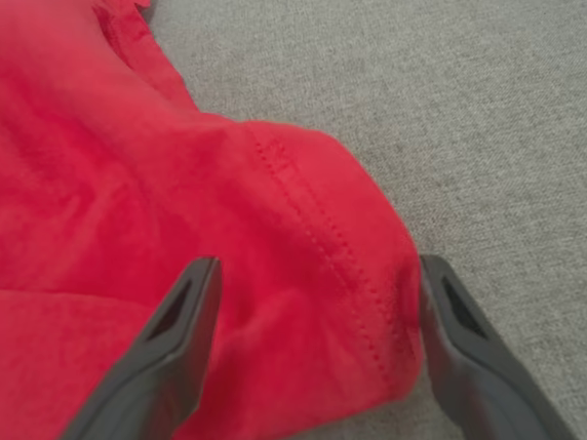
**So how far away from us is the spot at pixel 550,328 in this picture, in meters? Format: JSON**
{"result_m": 0.112}

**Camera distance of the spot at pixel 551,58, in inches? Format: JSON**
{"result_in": 6.6}

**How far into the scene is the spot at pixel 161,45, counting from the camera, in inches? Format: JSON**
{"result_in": 9.6}

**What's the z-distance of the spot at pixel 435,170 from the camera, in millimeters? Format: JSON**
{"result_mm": 147}

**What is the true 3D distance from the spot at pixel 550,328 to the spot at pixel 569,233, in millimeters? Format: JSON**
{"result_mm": 27}

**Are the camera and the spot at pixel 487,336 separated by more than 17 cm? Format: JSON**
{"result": false}

